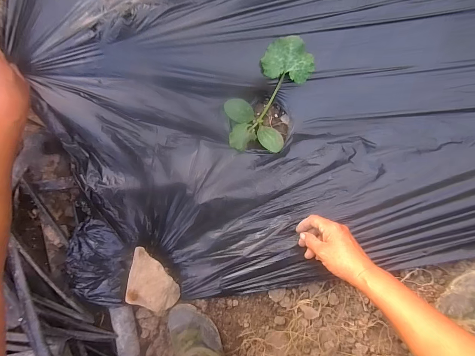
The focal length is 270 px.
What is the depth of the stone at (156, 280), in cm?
51.2
